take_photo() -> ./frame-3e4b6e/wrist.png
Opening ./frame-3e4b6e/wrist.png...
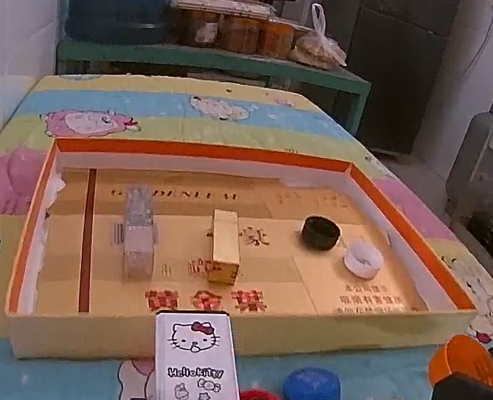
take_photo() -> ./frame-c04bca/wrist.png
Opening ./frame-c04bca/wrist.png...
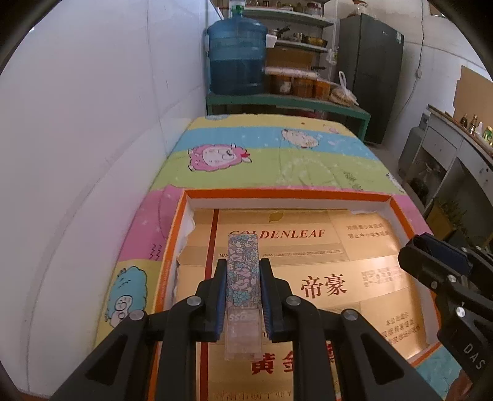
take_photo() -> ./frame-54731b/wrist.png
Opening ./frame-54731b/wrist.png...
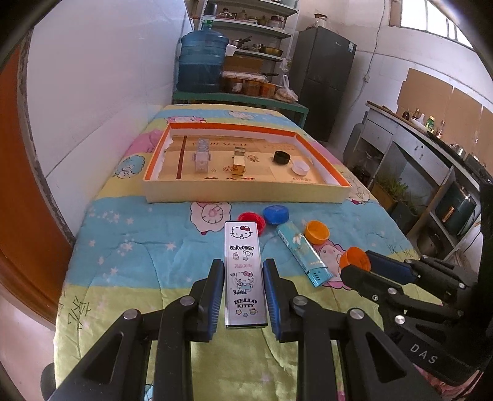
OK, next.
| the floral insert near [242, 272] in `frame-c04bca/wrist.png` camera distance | 11 centimeters |
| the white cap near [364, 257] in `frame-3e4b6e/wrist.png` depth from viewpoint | 33 centimeters |
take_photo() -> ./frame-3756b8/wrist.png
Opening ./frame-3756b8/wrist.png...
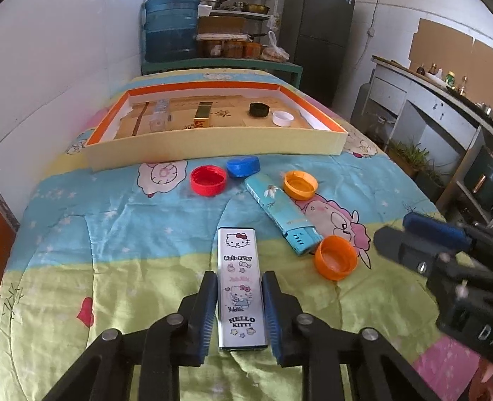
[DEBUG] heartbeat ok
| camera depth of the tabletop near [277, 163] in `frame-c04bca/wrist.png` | 33 centimeters |
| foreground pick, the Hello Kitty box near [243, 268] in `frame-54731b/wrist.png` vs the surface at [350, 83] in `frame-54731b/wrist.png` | the Hello Kitty box near [243, 268] in `frame-54731b/wrist.png` |
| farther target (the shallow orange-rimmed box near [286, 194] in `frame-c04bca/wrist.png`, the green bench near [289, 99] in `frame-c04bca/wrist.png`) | the green bench |
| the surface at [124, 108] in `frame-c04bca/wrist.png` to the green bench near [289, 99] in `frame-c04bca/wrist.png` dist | 73 centimeters |
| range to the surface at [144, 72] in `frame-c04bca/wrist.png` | 22 centimeters |
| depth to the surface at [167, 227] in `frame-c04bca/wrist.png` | 22 centimeters |
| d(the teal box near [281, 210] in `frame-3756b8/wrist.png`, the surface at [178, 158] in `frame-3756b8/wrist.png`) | 12 centimeters |
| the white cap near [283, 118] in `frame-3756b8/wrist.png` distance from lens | 31 centimeters |
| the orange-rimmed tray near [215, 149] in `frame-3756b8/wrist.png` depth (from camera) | 22 centimeters |
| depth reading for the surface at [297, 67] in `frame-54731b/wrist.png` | 159 centimeters |
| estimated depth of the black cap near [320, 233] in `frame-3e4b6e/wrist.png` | 34 centimeters |
